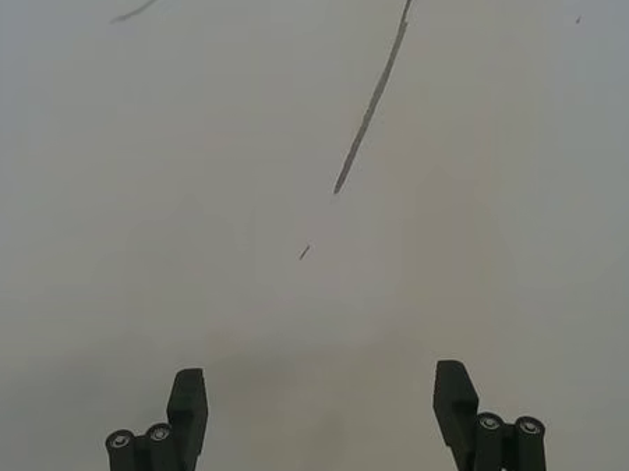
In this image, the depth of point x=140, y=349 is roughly 20 centimeters.
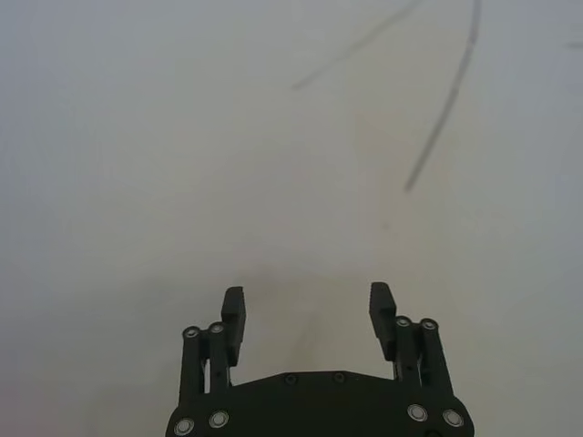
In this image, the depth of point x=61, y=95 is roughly 16 centimeters.
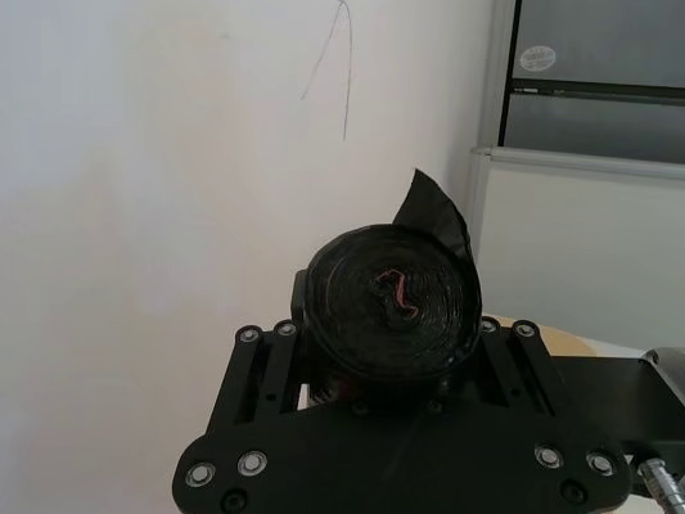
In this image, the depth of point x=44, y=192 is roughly 20 centimeters.
